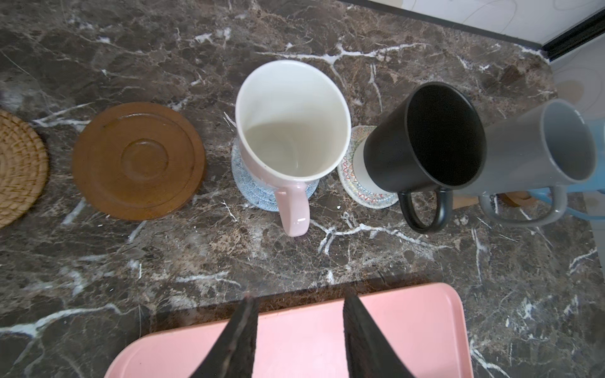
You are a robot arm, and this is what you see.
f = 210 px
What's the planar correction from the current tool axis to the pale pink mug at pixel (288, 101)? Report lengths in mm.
To center the pale pink mug at pixel (288, 101) on the tool axis, the gripper moves 7 mm to the left and 68 mm up.
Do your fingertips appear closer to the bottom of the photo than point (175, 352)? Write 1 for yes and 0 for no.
0.
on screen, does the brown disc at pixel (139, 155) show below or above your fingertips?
The brown disc at pixel (139, 155) appears above the fingertips in the photo.
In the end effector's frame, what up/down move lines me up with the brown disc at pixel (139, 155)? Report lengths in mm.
The TCP, moving up or down in the gripper's own frame to center on the brown disc at pixel (139, 155), needs to go 22 mm up.
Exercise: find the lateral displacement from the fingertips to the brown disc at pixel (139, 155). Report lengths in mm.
154 mm to the left to line up with the brown disc at pixel (139, 155).
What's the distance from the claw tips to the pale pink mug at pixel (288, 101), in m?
0.15 m in a straight line.
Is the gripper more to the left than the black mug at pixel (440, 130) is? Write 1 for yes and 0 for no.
1
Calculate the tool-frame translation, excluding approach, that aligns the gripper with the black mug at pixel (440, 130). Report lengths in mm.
Aligning the claw with the black mug at pixel (440, 130) in the tool frame takes 149 mm to the right and 39 mm up.
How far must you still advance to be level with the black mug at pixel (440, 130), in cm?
Roughly 16 cm.
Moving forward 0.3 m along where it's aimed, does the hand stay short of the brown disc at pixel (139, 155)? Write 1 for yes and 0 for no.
0
